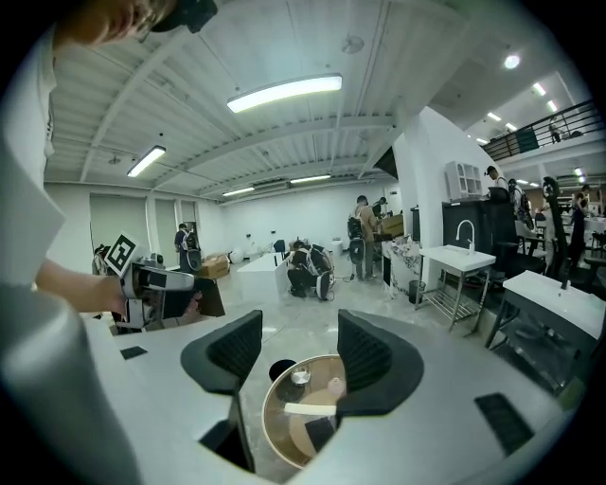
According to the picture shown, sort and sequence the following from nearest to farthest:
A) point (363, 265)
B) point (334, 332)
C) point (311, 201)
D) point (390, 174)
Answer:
point (334, 332), point (363, 265), point (390, 174), point (311, 201)

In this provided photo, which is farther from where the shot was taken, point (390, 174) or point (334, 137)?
point (390, 174)

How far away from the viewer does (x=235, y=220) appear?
520.6cm

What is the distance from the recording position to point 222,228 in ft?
17.87

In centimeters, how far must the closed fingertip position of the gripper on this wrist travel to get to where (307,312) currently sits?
205.5

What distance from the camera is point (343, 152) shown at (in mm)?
3278

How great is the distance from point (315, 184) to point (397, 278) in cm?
382.1

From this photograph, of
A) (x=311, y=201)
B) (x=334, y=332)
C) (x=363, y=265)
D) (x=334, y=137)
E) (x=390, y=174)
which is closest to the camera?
(x=334, y=332)

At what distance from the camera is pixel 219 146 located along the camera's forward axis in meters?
2.29

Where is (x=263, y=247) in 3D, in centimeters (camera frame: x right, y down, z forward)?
(-129.1, 24.6, 522.2)

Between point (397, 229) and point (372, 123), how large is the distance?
2.15 metres

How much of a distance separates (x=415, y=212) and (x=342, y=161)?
7.934 feet

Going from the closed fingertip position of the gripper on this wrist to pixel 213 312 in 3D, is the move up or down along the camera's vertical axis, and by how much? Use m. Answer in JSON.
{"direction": "down", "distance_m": 0.863}

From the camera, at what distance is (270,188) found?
4.63 meters

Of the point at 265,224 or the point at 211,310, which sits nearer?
the point at 211,310

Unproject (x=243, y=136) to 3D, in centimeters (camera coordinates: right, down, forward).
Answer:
(-99.7, -190.5, 218.7)

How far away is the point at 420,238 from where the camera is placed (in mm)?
1669

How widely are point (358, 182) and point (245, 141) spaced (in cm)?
380.9

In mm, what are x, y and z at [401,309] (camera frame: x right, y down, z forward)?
(1375, 907, 1557)

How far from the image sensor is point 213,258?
3.98 meters

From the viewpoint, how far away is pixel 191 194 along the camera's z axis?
13.623 feet

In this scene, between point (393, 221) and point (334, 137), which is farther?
point (393, 221)

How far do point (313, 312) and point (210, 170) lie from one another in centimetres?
407.0

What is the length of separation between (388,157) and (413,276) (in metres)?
3.04

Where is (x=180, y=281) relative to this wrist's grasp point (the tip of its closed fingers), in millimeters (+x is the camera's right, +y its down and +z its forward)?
(-164, 6, 63)

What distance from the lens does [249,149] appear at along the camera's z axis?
266.9cm

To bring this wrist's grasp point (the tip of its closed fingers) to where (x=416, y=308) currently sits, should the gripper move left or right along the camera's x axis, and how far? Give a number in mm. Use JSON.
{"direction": "right", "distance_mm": 1537}
